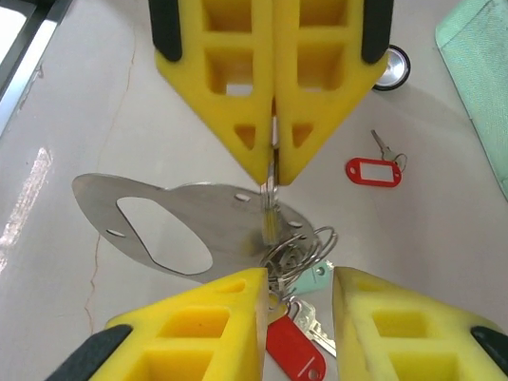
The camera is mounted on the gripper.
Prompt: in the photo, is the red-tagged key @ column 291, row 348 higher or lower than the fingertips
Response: Lower

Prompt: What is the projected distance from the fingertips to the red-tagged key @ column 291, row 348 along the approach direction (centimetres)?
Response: 7.5 cm

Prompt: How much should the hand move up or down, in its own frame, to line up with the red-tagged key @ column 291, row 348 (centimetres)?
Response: Down by 13.0 cm

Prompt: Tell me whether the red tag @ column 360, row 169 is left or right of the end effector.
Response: Right

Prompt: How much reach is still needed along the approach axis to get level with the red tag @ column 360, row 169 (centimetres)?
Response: 19.3 cm

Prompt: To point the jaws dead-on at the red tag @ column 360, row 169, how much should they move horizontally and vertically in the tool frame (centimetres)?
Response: Right by 4.8 cm; down by 7.4 cm

